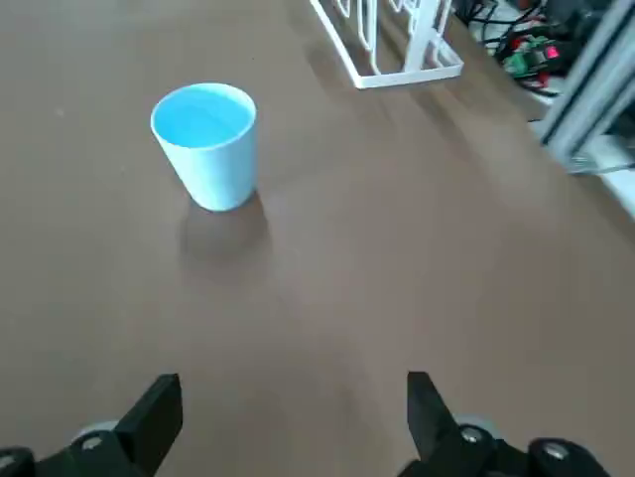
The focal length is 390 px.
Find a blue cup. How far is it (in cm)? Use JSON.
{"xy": [203, 123], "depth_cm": 31.7}
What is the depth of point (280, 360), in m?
0.266
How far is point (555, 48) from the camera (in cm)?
45.6
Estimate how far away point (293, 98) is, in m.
0.428
